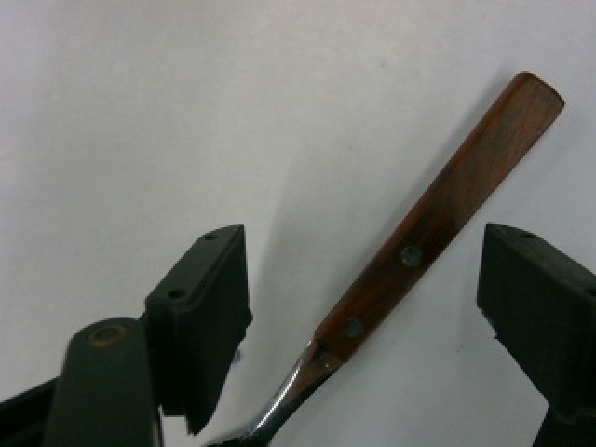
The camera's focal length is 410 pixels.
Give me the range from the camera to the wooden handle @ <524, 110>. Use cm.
11.3 cm.
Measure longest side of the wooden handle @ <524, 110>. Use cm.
9.9 cm.
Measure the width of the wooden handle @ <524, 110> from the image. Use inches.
0.6 in.
